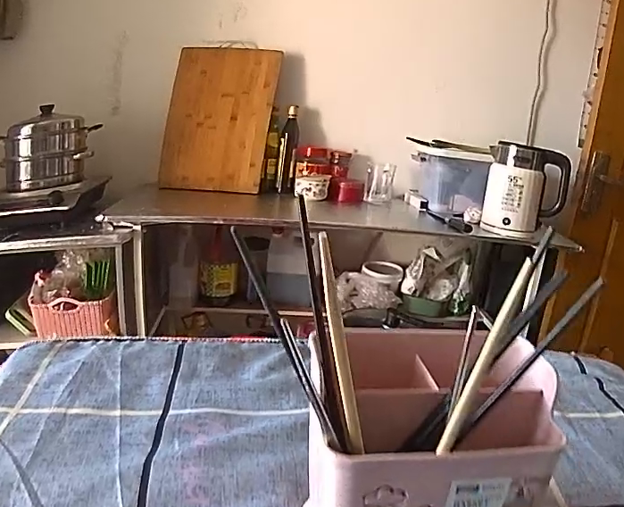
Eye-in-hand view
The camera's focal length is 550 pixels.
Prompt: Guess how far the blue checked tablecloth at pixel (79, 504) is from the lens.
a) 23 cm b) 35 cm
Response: b)

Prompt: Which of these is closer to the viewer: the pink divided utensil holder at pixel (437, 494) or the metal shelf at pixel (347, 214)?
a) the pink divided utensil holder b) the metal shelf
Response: a)

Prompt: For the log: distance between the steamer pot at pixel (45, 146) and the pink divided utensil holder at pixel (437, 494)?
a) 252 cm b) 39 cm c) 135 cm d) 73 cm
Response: c)

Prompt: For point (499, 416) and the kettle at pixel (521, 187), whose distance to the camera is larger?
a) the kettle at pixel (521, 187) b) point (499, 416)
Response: a)

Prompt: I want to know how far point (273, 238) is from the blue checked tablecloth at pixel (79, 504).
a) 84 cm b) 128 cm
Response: b)

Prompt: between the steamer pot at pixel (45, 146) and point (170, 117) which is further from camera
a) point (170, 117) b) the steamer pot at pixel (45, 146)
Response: a)

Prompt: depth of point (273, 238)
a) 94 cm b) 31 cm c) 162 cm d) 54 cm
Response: c)

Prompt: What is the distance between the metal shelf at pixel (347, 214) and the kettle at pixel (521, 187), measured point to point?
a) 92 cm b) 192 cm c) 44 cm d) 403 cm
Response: c)

